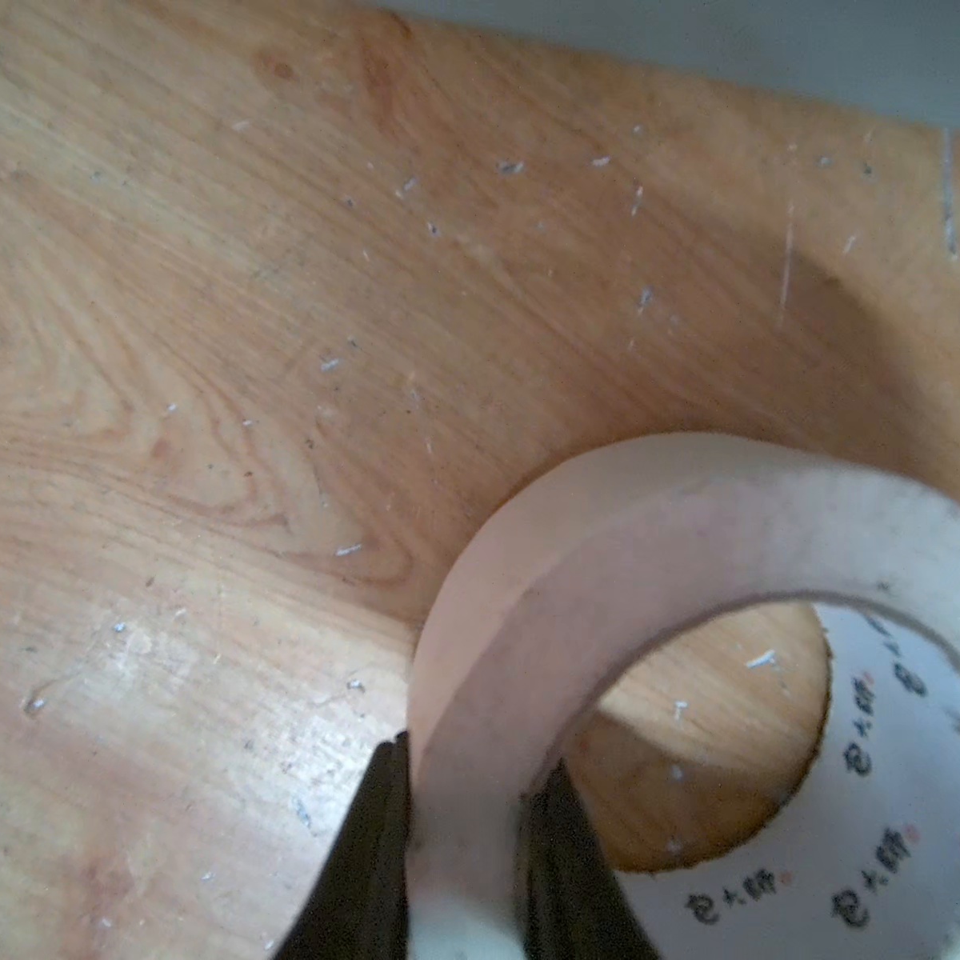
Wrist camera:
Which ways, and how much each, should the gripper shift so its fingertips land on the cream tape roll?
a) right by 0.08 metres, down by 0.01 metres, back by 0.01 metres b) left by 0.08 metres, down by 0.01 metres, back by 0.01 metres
a) right by 0.08 metres, down by 0.01 metres, back by 0.01 metres

